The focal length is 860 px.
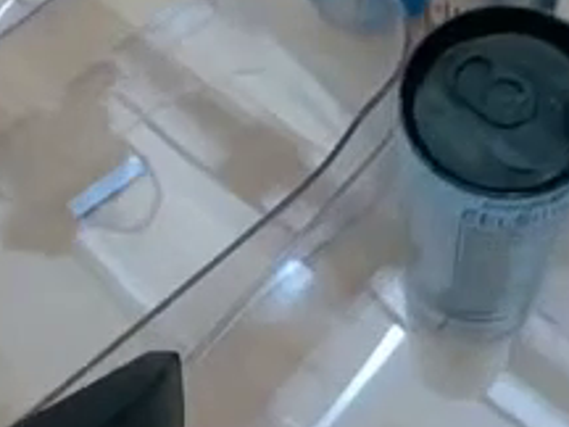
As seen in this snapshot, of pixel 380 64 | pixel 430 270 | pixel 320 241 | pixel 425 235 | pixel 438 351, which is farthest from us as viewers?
pixel 380 64

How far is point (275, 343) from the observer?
362mm

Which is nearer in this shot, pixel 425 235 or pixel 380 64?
pixel 425 235

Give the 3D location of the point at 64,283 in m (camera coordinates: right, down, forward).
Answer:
(-0.097, 0.031, 0.387)

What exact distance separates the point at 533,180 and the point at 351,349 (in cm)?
16.3

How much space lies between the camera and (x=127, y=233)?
0.391 meters

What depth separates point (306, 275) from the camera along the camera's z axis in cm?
37.0

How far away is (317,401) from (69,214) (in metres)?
0.144

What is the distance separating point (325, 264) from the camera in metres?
0.371

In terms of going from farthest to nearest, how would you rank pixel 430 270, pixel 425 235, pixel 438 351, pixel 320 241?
pixel 320 241 > pixel 438 351 > pixel 430 270 > pixel 425 235

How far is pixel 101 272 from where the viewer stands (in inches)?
15.20

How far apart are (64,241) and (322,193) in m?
0.119

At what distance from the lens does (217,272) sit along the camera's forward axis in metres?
0.378

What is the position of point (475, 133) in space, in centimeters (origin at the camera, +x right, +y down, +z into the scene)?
(4.9, -2.0, 21.5)

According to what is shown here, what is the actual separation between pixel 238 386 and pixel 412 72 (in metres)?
0.181

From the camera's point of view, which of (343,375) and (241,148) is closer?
(343,375)

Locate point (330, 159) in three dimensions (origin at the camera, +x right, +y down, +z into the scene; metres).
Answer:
(0.022, -0.024, 0.387)

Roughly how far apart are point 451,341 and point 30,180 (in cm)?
20.8

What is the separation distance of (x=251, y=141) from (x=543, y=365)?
16.4 cm

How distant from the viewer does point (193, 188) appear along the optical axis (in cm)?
39.4

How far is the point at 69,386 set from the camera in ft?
1.164

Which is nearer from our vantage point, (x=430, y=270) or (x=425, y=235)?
(x=425, y=235)

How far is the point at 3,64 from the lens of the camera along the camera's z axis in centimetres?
43.5
